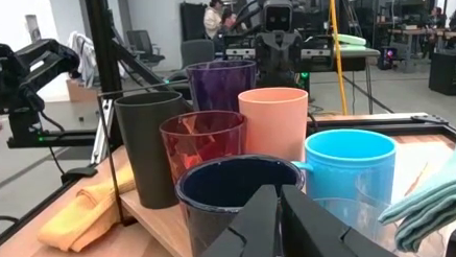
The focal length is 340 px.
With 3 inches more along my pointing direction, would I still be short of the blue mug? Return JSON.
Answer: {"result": true}
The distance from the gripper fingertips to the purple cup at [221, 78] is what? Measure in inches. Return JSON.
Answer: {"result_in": 12}
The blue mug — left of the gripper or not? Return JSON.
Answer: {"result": false}
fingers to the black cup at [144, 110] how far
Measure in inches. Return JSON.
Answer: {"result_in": 12}
